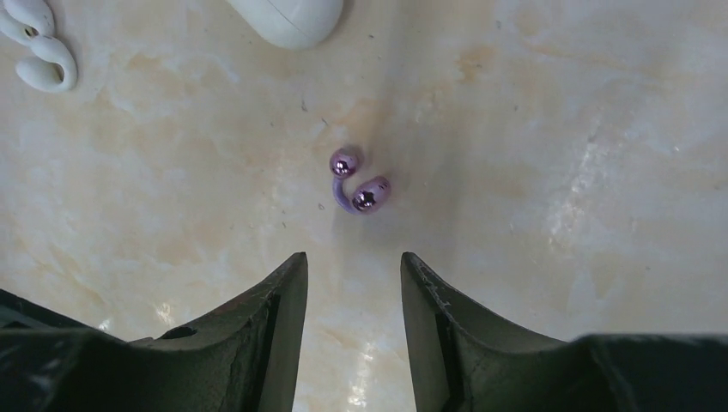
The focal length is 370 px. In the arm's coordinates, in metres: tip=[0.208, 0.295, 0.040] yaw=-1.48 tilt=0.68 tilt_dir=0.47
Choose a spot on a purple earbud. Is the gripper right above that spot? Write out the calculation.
Purple earbud: pixel (362, 203)
Spot straight below the gripper: (371, 239)
Gap right in the picture ~ -0.002 m
Gap up in the picture ~ 0.018 m
Picture right, in the arm's axes = (cos(yaw), sin(yaw)) = (cos(-1.48), sin(-1.48)) = (0.091, -0.996)
Picture up, in the arm's axes = (-sin(yaw), cos(yaw)) = (0.996, 0.091)
Move = gap right * picture right + gap up * picture up = -0.002 * (0.091, -0.996) + 0.018 * (0.996, 0.091) = (0.018, 0.004) m
New position = tip + move = (0.208, 0.295) + (0.018, 0.004) = (0.226, 0.299) m
Distance to move = sqrt(0.018**2 + 0.004**2) = 0.018 m
Lined up (within 0.02 m)? 0.018 < 0.02, so yes
